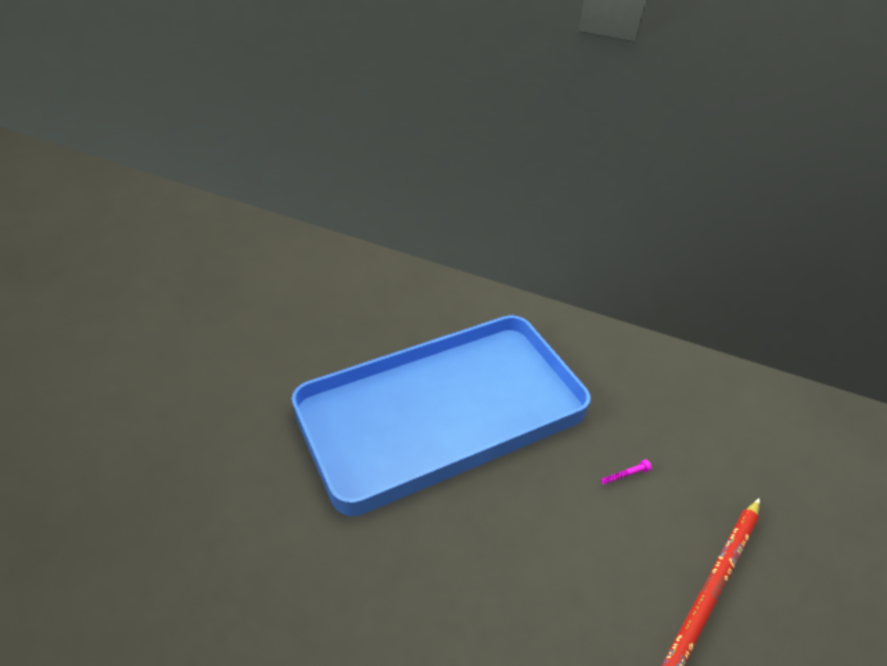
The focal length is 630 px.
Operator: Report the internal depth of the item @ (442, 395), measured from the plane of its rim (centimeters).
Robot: 1.0 centimetres.
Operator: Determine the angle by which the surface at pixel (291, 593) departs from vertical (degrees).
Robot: 90°.
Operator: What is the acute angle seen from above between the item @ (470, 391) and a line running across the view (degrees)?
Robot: 27°.
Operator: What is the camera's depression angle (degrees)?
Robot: 44°.
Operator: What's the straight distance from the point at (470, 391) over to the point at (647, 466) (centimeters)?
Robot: 9.9 centimetres.
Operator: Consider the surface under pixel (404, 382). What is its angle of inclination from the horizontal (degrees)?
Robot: 0°.
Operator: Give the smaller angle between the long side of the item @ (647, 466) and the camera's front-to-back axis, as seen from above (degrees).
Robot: 66°.
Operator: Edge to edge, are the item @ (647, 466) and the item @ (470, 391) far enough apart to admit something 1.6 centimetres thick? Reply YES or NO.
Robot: YES.
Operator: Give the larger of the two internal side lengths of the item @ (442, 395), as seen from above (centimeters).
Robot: 14.1 centimetres.
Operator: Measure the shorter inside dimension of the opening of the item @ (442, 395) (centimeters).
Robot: 7.6 centimetres.
